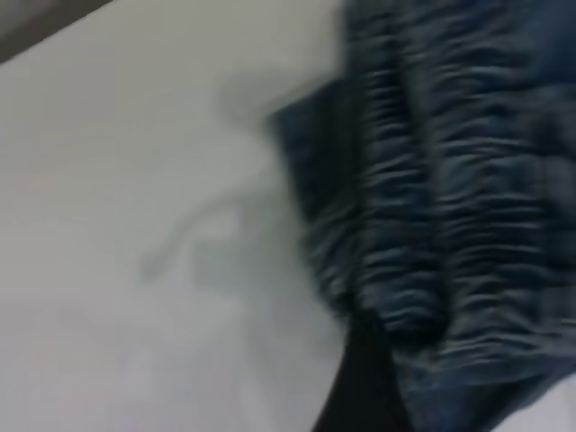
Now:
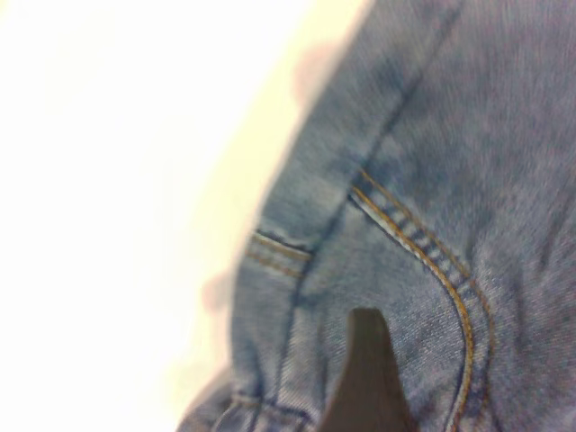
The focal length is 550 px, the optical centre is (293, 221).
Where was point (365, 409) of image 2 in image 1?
on the gripper
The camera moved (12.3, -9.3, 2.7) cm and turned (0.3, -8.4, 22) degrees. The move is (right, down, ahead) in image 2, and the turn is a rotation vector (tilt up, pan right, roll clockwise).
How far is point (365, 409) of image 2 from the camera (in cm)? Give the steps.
Same point in image 1: it moves with the camera, so can't triangulate
Depth: about 8.7 cm
